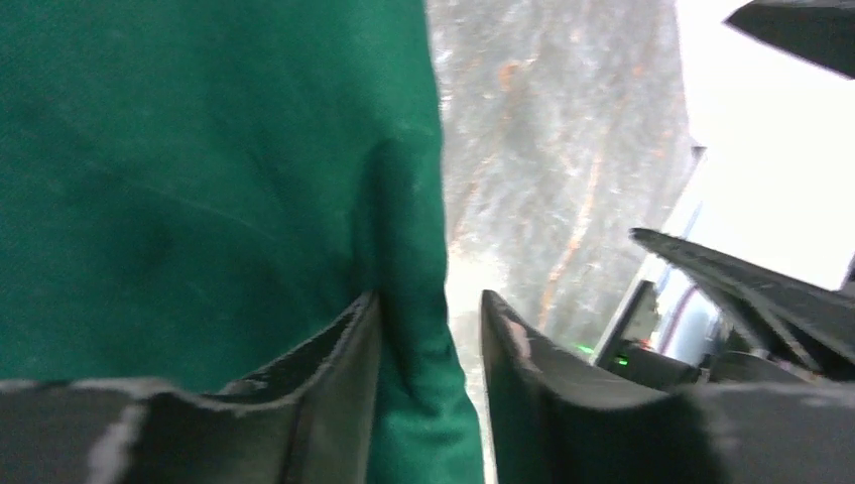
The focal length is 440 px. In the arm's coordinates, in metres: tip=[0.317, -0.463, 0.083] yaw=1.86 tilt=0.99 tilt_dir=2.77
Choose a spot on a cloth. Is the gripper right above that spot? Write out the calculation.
Cloth: pixel (221, 133)
Where the gripper would land: (428, 297)
Offset right in the image ≈ -0.050 m
Offset up in the image ≈ 0.054 m
Image right, in the arm's axes = (cos(yaw), sin(yaw)) = (cos(1.86), sin(1.86)) = (-0.285, 0.958)
Image up, in the arm's axes = (-sin(yaw), cos(yaw)) = (-0.958, -0.285)
Move = offset right × image right + offset up × image up = -0.050 × (-0.285, 0.958) + 0.054 × (-0.958, -0.285) = (-0.037, -0.063) m
Goal = tip + move = (0.317, -0.463) + (-0.037, -0.063) = (0.280, -0.526) m
Distance to move = √((-0.037)² + (-0.063)²) = 0.073 m
Lined up (within 0.02 m)? 0.073 ≥ 0.02, so no
